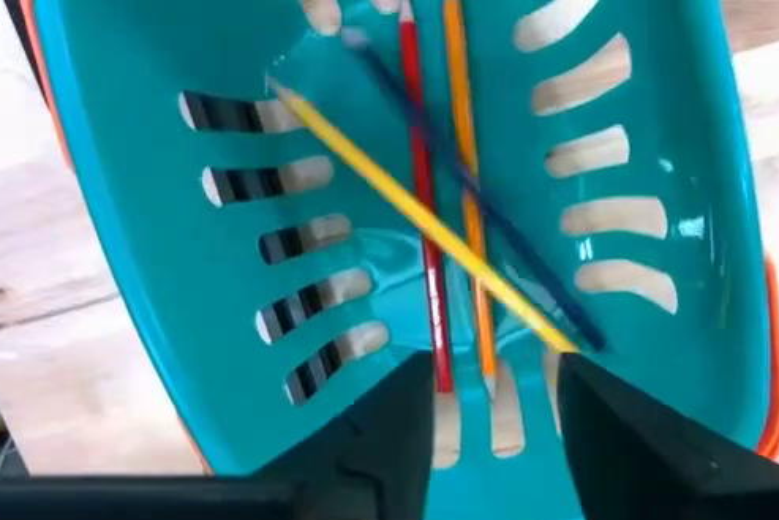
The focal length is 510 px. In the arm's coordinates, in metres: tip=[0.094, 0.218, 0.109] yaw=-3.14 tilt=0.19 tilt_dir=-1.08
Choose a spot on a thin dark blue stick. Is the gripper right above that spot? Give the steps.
Thin dark blue stick: at (354, 40)
Spot straight below the gripper: (506, 285)
Offset right in the image ≈ -0.063 m
Offset up in the image ≈ 0.102 m
Image right, in the arm's axes = (cos(yaw), sin(yaw)) = (cos(-3.14), sin(-3.14)) = (-1.000, -0.002)
Image up, in the arm's axes = (-sin(yaw), cos(yaw)) = (0.002, -1.000)
Move = offset right × image right + offset up × image up = -0.063 × (-1.000, -0.002) + 0.102 × (0.002, -1.000) = (0.063, -0.102) m
Target = tip + move = (0.094, 0.218) + (0.063, -0.102) = (0.157, 0.116) m
Length of the move = √(0.063² + (-0.102)²) = 0.120 m
Lined up (within 0.02 m)? 0.120 ≥ 0.02, so no
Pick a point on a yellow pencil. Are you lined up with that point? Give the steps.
Yellow pencil: at (383, 182)
Spot straight below the gripper: (506, 285)
Offset right in the image ≈ -0.053 m
Offset up in the image ≈ 0.044 m
Image right, in the arm's axes = (cos(yaw), sin(yaw)) = (cos(-3.14), sin(-3.14)) = (-1.000, -0.002)
Image up, in the arm's axes = (-sin(yaw), cos(yaw)) = (0.002, -1.000)
Move = offset right × image right + offset up × image up = -0.053 × (-1.000, -0.002) + 0.044 × (0.002, -1.000) = (0.053, -0.044) m
Target = tip + move = (0.094, 0.218) + (0.053, -0.044) = (0.147, 0.174) m
Length of the move = √(0.053² + (-0.044)²) = 0.069 m
Lined up (within 0.02 m)? 0.069 ≥ 0.02, so no
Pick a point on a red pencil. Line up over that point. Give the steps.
Red pencil: at (408, 24)
Spot straight below the gripper: (506, 285)
Offset right in the image ≈ -0.041 m
Offset up in the image ≈ 0.107 m
Image right, in the arm's axes = (cos(yaw), sin(yaw)) = (cos(-3.14), sin(-3.14)) = (-1.000, -0.002)
Image up, in the arm's axes = (-sin(yaw), cos(yaw)) = (0.002, -1.000)
Move = offset right × image right + offset up × image up = -0.041 × (-1.000, -0.002) + 0.107 × (0.002, -1.000) = (0.041, -0.107) m
Target = tip + move = (0.094, 0.218) + (0.041, -0.107) = (0.135, 0.111) m
Length of the move = √(0.041² + (-0.107)²) = 0.115 m
Lined up before moving (within 0.02 m)? 0.115 ≥ 0.02, so no
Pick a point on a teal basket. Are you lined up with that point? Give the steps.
Teal basket: at (133, 52)
Spot straight below the gripper: (506, 285)
Offset right in the image ≈ -0.110 m
Offset up in the image ≈ 0.081 m
Image right, in the arm's axes = (cos(yaw), sin(yaw)) = (cos(-3.14), sin(-3.14)) = (-1.000, -0.002)
Image up, in the arm's axes = (-sin(yaw), cos(yaw)) = (0.002, -1.000)
Move = offset right × image right + offset up × image up = -0.110 × (-1.000, -0.002) + 0.081 × (0.002, -1.000) = (0.110, -0.081) m
Target = tip + move = (0.094, 0.218) + (0.110, -0.081) = (0.204, 0.137) m
Length of the move = √(0.110² + (-0.081)²) = 0.137 m
Lined up (within 0.02 m)? 0.137 ≥ 0.02, so no
